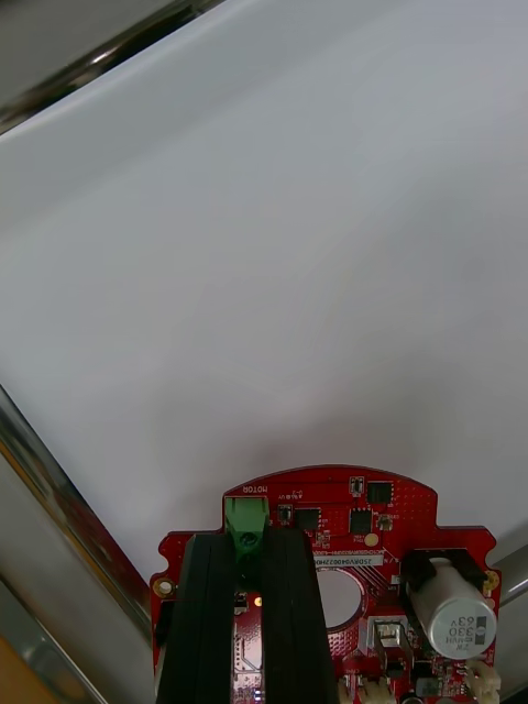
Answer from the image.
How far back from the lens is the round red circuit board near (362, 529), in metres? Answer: It's roughly 0.120 m from the lens.
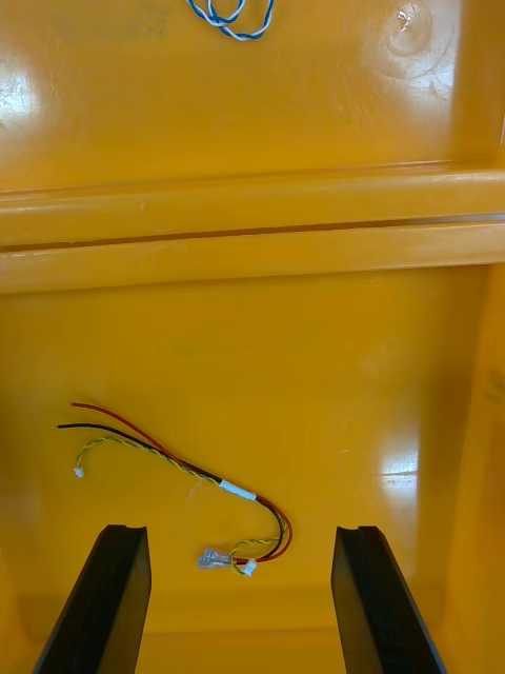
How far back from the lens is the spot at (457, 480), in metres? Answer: It's roughly 0.257 m from the lens.
